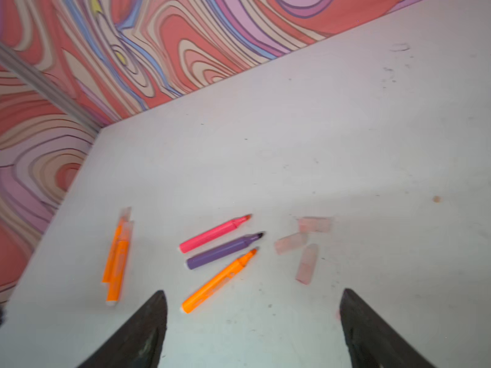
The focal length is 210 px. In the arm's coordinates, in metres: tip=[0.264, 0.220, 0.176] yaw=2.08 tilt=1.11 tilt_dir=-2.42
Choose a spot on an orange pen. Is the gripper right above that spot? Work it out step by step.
Orange pen: pixel (224, 276)
Where the gripper would land: (310, 318)
Offset right in the picture ~ -0.100 m
Offset up in the picture ~ 0.046 m
Picture right, in the arm's axes = (cos(yaw), sin(yaw)) = (cos(2.08), sin(2.08)) = (-0.487, 0.873)
Picture up, in the arm's axes = (-sin(yaw), cos(yaw)) = (-0.873, -0.487)
Move = offset right * picture right + offset up * picture up = -0.100 * (-0.487, 0.873) + 0.046 * (-0.873, -0.487) = (0.009, -0.110) m
Target = tip + move = (0.264, 0.220) + (0.009, -0.110) = (0.273, 0.110) m
Length of the move = sqrt(0.009**2 + (-0.110)**2) = 0.110 m
Lined up (within 0.02 m)? 0.110 >= 0.02, so no
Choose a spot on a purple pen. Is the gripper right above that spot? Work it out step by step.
Purple pen: pixel (240, 243)
Where the gripper would land: (310, 318)
Offset right in the picture ~ -0.077 m
Offset up in the picture ~ 0.084 m
Picture right, in the arm's axes = (cos(yaw), sin(yaw)) = (cos(2.08), sin(2.08)) = (-0.487, 0.873)
Picture up, in the arm's axes = (-sin(yaw), cos(yaw)) = (-0.873, -0.487)
Move = offset right * picture right + offset up * picture up = -0.077 * (-0.487, 0.873) + 0.084 * (-0.873, -0.487) = (-0.036, -0.108) m
Target = tip + move = (0.264, 0.220) + (-0.036, -0.108) = (0.228, 0.112) m
Length of the move = sqrt((-0.036)**2 + (-0.108)**2) = 0.114 m
Lined up (within 0.02 m)? 0.114 >= 0.02, so no
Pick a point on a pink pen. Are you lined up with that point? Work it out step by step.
Pink pen: pixel (232, 224)
Where the gripper would land: (310, 318)
Offset right in the picture ~ -0.091 m
Offset up in the picture ~ 0.112 m
Picture right, in the arm's axes = (cos(yaw), sin(yaw)) = (cos(2.08), sin(2.08)) = (-0.487, 0.873)
Picture up, in the arm's axes = (-sin(yaw), cos(yaw)) = (-0.873, -0.487)
Move = offset right * picture right + offset up * picture up = -0.091 * (-0.487, 0.873) + 0.112 * (-0.873, -0.487) = (-0.053, -0.134) m
Target = tip + move = (0.264, 0.220) + (-0.053, -0.134) = (0.211, 0.086) m
Length of the move = sqrt((-0.053)**2 + (-0.134)**2) = 0.144 m
Lined up (within 0.02 m)? 0.144 >= 0.02, so no
